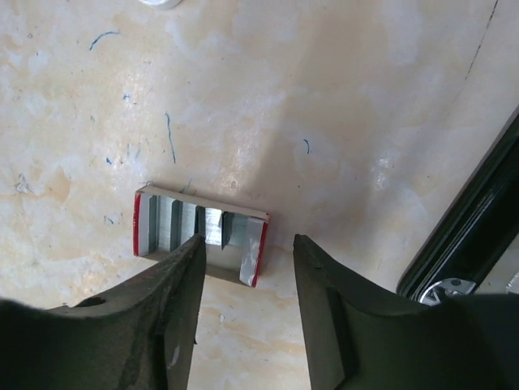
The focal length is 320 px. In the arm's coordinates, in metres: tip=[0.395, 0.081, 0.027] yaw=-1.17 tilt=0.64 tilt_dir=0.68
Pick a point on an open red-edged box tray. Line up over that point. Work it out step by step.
Open red-edged box tray: pixel (213, 227)
Spot straight below the gripper: (253, 238)
Gap right in the image ≈ -0.022 m
Gap up in the image ≈ 0.001 m
Image right, in the arm's axes = (cos(yaw), sin(yaw)) = (cos(-1.17), sin(-1.17)) = (0.390, -0.921)
Image up, in the arm's axes = (-sin(yaw), cos(yaw)) = (0.921, 0.390)
Move = gap right × image right + gap up × image up = -0.022 × (0.390, -0.921) + 0.001 × (0.921, 0.390) = (-0.008, 0.021) m
Goal = tip + move = (0.395, 0.081) + (-0.008, 0.021) = (0.387, 0.102) m
Length of the move = √((-0.008)² + 0.021²) = 0.022 m
Lined up before moving (within 0.02 m)? 0.022 ≥ 0.02, so no
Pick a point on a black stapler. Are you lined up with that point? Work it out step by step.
Black stapler: pixel (474, 223)
Spot straight below the gripper: (253, 238)
Gap right in the image ≈ 0.094 m
Gap up in the image ≈ 0.016 m
Image right, in the arm's axes = (cos(yaw), sin(yaw)) = (cos(-1.17), sin(-1.17)) = (0.390, -0.921)
Image up, in the arm's axes = (-sin(yaw), cos(yaw)) = (0.921, 0.390)
Move = gap right × image right + gap up × image up = 0.094 × (0.390, -0.921) + 0.016 × (0.921, 0.390) = (0.051, -0.080) m
Goal = tip + move = (0.395, 0.081) + (0.051, -0.080) = (0.446, 0.001) m
Length of the move = √(0.051² + (-0.080)²) = 0.095 m
Lined up (within 0.02 m)? 0.095 ≥ 0.02, so no
